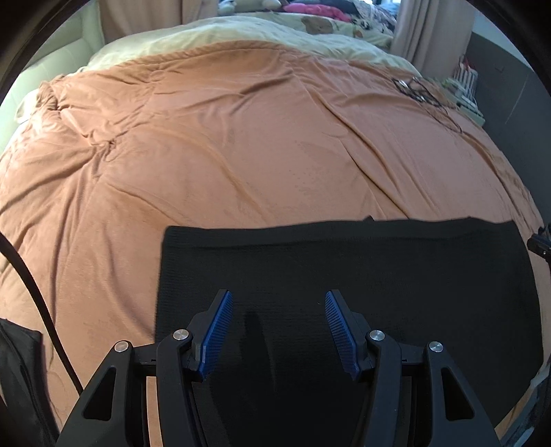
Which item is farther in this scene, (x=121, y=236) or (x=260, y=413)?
(x=121, y=236)

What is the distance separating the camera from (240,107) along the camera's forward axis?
1.054 feet

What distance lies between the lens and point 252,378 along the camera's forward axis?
130 mm

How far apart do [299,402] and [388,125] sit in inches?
17.42

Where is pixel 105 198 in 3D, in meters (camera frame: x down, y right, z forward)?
(-0.052, -0.230, 0.212)

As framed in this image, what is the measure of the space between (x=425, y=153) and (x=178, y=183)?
0.40 m

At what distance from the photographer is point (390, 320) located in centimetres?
15.3

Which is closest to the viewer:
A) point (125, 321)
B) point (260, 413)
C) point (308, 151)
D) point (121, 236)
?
point (260, 413)

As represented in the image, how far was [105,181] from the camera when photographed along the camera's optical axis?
0.23 meters

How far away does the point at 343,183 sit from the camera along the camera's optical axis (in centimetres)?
23.9

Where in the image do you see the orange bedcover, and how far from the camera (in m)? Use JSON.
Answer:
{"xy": [241, 138], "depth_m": 0.273}

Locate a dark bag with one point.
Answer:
(17, 371)

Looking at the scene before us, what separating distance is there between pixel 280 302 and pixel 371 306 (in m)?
0.08

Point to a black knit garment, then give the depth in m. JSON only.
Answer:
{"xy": [379, 268], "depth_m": 0.177}

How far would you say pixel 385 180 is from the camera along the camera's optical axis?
245mm

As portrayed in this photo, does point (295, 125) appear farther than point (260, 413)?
Yes

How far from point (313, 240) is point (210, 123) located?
252 millimetres

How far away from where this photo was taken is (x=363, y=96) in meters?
0.37

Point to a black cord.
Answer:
(31, 285)

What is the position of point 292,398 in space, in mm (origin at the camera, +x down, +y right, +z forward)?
(119, 12, 123)

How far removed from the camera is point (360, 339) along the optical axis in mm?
73
